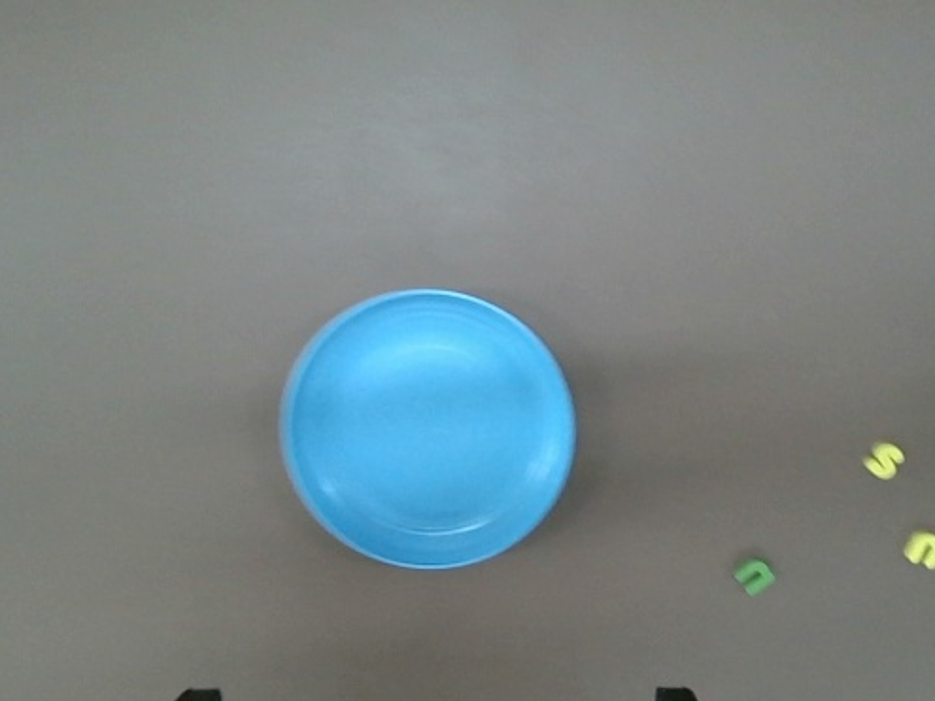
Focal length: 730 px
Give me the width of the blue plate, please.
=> approximately 19.9 centimeters
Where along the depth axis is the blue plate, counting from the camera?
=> approximately 51.7 centimeters
